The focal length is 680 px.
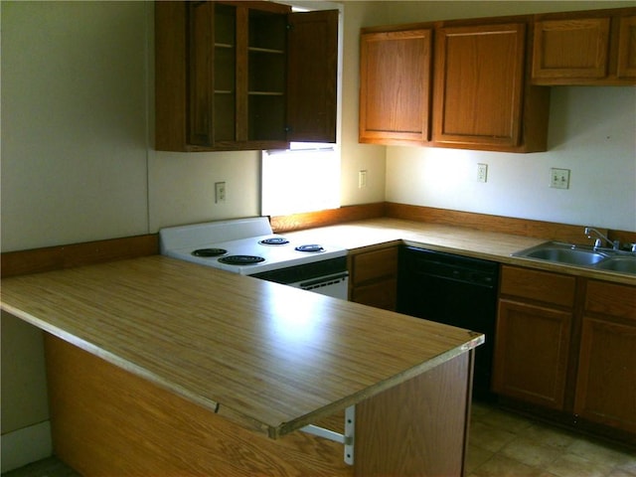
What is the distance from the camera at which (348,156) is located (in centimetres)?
429

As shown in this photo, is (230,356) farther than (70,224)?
No

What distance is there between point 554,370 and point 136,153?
226 cm

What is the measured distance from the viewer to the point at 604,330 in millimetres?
3107

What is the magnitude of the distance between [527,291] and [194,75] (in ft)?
6.20

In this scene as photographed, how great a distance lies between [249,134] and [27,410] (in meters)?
1.70

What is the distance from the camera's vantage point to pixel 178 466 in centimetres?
238

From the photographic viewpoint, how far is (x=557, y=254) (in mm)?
3641

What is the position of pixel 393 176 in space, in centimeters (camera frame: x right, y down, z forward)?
(51, -42, 457)

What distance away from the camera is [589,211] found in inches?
145

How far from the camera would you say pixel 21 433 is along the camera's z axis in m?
2.95

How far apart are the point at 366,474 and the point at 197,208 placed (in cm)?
200

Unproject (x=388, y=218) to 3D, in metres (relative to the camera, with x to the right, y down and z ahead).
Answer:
(0.47, -0.14, 4.58)

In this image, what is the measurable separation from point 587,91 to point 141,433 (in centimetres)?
279

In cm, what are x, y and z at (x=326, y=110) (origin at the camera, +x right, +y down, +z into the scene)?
(4, -64, 340)

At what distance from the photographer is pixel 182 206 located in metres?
3.42

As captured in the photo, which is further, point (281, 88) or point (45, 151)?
point (281, 88)

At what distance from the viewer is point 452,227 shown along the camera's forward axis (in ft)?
13.9

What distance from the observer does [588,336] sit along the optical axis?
10.4ft

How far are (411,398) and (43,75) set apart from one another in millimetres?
2012

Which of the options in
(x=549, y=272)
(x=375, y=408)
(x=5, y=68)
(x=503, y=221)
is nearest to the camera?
(x=375, y=408)

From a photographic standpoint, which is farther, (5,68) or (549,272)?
(549,272)

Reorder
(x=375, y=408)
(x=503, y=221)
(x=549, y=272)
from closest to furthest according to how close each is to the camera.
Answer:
(x=375, y=408), (x=549, y=272), (x=503, y=221)
